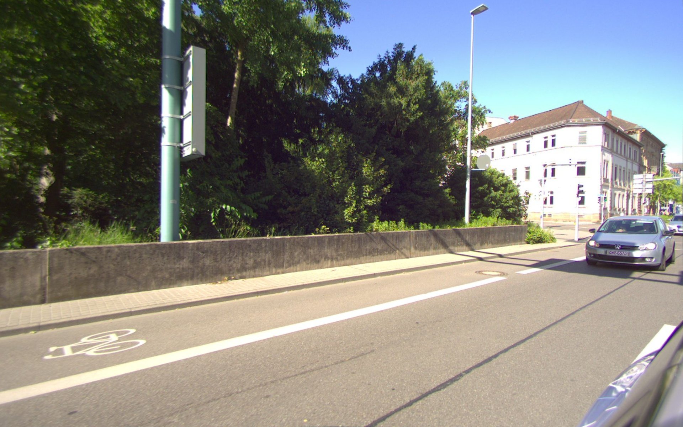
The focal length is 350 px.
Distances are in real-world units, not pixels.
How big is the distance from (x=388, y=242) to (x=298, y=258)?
9.95 feet

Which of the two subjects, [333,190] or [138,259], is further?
[333,190]

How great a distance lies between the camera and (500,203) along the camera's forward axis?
15.9 metres

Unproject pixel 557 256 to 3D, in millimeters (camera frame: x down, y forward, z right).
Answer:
(1537, 11925, 7458)

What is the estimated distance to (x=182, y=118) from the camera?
269 inches

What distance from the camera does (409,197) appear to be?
12.9m

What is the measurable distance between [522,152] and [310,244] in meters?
53.2

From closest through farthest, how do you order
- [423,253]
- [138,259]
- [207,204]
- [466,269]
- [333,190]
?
[138,259], [207,204], [466,269], [333,190], [423,253]

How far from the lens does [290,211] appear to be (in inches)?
391

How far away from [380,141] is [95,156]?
8368 millimetres

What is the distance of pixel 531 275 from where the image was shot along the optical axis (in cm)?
842

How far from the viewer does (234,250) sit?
705 cm

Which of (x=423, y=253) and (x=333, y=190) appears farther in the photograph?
(x=423, y=253)

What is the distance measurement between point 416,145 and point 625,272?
688cm

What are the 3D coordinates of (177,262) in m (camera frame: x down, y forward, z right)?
(0.91, 6.36, -2.87)

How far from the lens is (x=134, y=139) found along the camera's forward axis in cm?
1008

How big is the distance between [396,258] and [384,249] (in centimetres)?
53

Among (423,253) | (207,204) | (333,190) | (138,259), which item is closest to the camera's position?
(138,259)

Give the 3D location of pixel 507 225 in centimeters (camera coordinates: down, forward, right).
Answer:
(65, 1467, 709)

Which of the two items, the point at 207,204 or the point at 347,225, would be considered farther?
the point at 347,225

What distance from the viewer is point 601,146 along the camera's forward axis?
43.6 meters

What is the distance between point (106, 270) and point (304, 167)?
5.79 meters

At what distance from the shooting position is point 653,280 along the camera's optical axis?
7.76 meters
